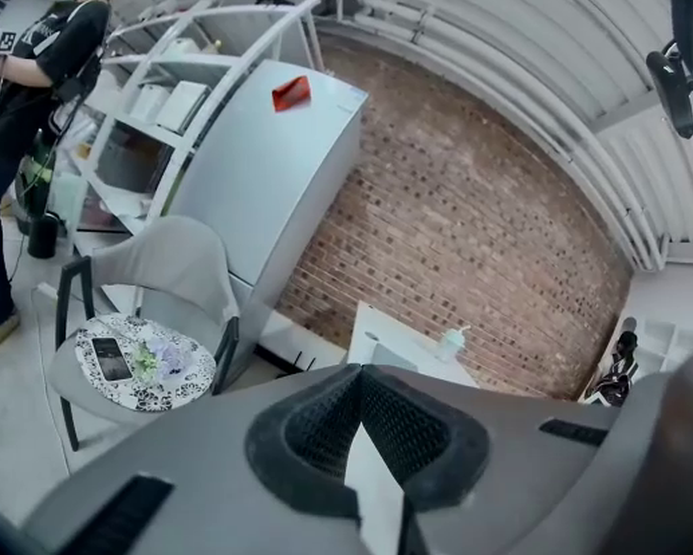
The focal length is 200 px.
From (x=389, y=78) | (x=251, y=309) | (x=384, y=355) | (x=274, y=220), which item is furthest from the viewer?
(x=389, y=78)

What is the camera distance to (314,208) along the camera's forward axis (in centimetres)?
90.5

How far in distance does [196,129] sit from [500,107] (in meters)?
2.023

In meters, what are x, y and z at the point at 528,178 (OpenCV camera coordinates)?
(1.436, -0.766, 1.143)

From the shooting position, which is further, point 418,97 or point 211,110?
point 418,97

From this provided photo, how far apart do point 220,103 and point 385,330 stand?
3.978ft

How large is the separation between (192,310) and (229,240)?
301mm

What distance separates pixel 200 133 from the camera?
62.3 centimetres

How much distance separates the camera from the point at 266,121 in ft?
2.029

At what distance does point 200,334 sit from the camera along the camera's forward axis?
0.672 m

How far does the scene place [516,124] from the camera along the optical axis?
1.081 meters

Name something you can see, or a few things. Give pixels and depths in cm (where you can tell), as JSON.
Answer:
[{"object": "tall white cabinet", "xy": [276, 178], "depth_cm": 65.3}, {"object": "grey chair", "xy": [154, 260]}, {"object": "phone", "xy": [110, 357]}, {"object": "brick wall", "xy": [477, 235], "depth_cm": 123.0}]

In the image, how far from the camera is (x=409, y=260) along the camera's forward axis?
1278mm

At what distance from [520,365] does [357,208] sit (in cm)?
186.9

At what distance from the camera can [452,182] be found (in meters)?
1.194

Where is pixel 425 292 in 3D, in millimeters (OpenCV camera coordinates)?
(529, 107, 1299)

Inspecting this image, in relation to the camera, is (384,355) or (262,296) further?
(262,296)

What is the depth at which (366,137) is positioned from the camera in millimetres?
1184
